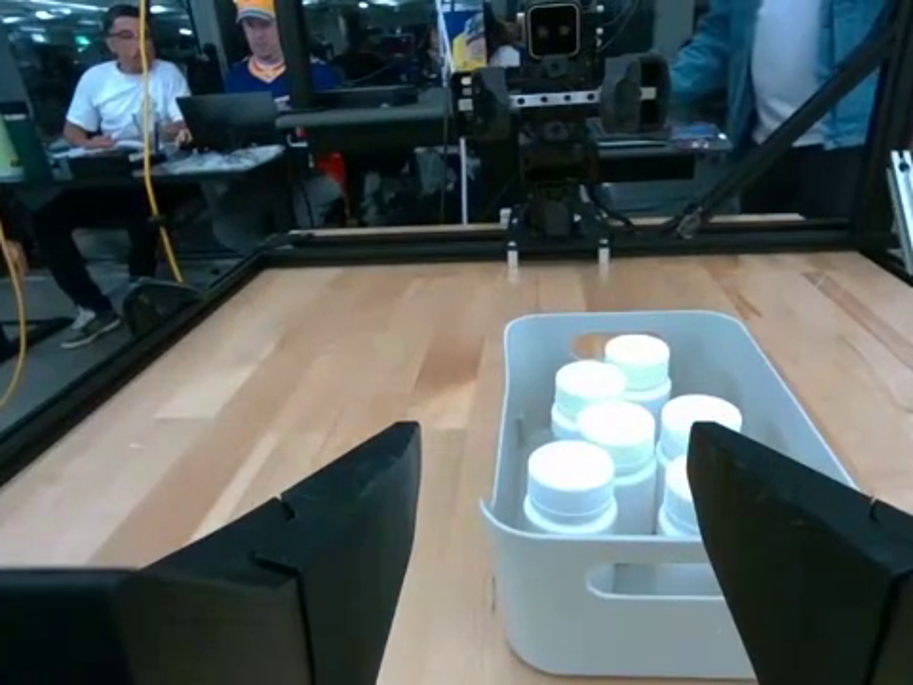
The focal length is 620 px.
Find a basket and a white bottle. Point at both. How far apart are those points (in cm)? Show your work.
Basket: at (594, 621), depth ≈ 22.9 cm
White bottle: at (567, 501), depth ≈ 24.7 cm
Offset across the image ≈ 4.1 cm
Depth offset = 24.7 - 22.9 = 1.8 cm
Straight-line distance = √(offset across the image² + depth offset²) = √(4.1² + 1.8²) = 4.5 cm
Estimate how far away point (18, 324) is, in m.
2.976
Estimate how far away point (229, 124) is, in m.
2.211
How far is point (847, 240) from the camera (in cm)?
71.7
